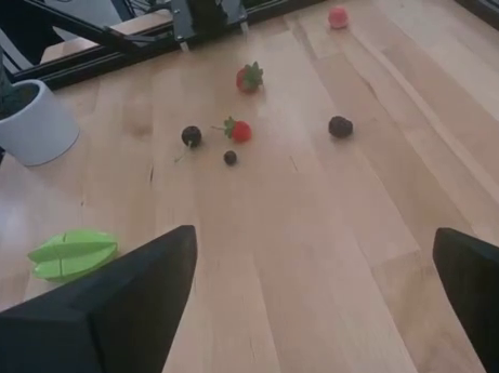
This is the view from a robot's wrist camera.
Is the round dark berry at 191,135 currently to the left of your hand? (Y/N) Y.
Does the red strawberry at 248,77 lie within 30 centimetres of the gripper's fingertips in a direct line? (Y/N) N.
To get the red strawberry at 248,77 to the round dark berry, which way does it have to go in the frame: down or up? down
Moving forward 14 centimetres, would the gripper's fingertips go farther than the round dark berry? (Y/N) N.
